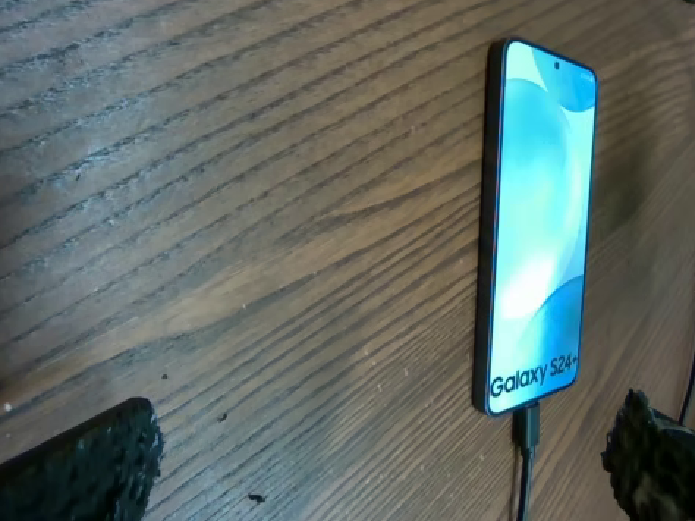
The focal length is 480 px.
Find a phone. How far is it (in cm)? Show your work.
Pixel: (541, 96)
Endpoints: (527, 404), (543, 49)
Size in pixels = √((543 − 527)² + (404 − 49)²) = 355 px
Actual size ≈ 15.6 cm
Depth = focal length × actual size / size in pixels = 480 × 15.6 / 355 = 21.1 cm
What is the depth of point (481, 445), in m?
0.213
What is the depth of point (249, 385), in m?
0.137
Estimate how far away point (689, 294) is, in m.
0.376
